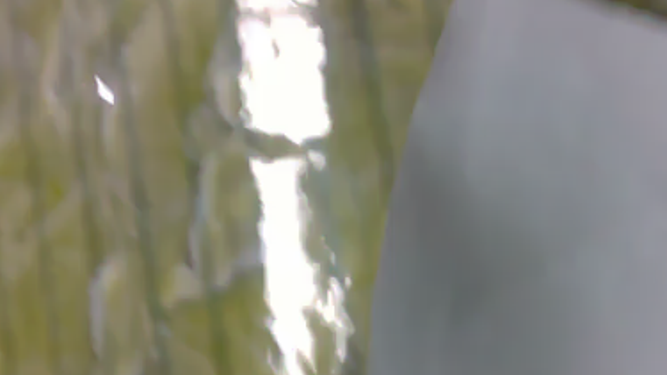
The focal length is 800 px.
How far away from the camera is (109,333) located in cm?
49.1

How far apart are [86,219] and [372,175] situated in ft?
0.644

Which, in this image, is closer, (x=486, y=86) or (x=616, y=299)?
(x=616, y=299)

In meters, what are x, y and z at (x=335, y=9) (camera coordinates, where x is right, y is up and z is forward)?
(0.001, 0.094, 0.425)

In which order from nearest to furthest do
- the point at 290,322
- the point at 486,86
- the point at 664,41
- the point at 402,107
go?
the point at 664,41, the point at 486,86, the point at 402,107, the point at 290,322

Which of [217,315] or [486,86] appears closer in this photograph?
[486,86]

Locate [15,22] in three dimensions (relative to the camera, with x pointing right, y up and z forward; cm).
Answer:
(-20.7, 10.8, 54.1)

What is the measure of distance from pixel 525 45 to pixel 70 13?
0.306 meters

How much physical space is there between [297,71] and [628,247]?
19.9cm

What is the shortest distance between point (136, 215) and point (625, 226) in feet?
0.939

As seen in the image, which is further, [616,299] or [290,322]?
[290,322]

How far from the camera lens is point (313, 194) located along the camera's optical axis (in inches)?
16.79

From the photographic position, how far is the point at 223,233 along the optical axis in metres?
0.454

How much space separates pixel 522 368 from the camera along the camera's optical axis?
0.339 metres

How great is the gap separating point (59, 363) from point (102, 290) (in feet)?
0.187

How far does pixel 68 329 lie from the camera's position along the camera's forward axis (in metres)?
0.506

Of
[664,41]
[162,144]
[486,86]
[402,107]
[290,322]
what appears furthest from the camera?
[162,144]

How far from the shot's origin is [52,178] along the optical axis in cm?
51.8

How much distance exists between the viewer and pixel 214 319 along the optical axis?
45.4 cm

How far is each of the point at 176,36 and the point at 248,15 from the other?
0.050 meters

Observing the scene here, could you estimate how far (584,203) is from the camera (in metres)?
0.330

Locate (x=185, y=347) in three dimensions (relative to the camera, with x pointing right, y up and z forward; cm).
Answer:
(-8.4, -9.1, 46.3)

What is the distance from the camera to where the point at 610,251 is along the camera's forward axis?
12.80 inches
